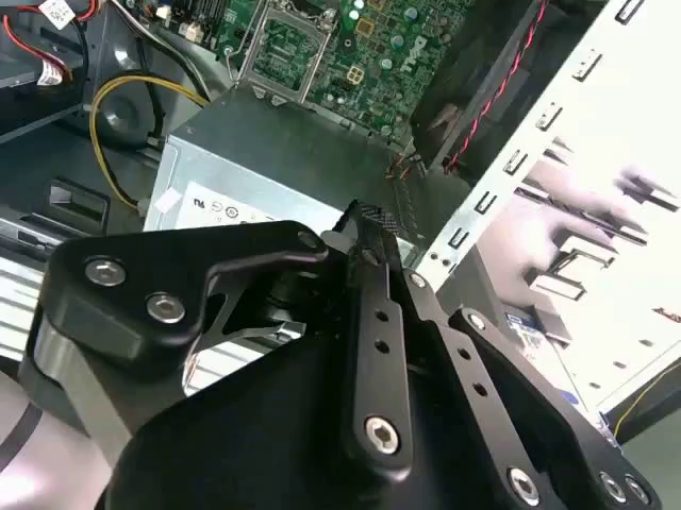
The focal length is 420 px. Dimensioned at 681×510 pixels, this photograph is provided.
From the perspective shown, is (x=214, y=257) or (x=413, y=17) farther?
(x=413, y=17)

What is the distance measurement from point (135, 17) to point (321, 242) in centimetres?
27.7

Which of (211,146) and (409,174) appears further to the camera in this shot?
(409,174)

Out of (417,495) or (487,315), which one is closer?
(417,495)

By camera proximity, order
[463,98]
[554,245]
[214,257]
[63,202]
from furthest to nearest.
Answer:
[554,245]
[63,202]
[463,98]
[214,257]

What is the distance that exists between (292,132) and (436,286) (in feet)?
0.443

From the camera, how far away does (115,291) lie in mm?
70

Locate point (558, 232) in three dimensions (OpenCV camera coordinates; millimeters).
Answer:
(202, -19, 386)

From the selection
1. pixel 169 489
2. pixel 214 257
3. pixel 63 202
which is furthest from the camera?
pixel 63 202

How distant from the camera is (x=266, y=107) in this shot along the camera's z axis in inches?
11.27

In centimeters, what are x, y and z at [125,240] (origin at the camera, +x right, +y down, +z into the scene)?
(-4.2, -0.2, 8.3)

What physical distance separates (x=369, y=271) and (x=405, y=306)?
14 mm

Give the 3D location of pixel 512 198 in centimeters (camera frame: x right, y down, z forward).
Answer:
(15.3, -4.8, 37.1)

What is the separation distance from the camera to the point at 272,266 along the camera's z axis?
10.2cm

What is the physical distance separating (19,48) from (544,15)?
0.289 meters

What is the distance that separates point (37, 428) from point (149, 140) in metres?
0.297

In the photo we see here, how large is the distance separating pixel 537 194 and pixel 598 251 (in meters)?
0.096

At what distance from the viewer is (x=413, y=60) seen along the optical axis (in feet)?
0.999

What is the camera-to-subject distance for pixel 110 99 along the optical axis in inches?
13.16

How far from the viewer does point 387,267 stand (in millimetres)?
124

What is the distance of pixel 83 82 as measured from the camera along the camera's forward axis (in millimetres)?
308

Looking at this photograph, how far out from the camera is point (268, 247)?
0.104 m

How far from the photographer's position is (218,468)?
5.6 centimetres
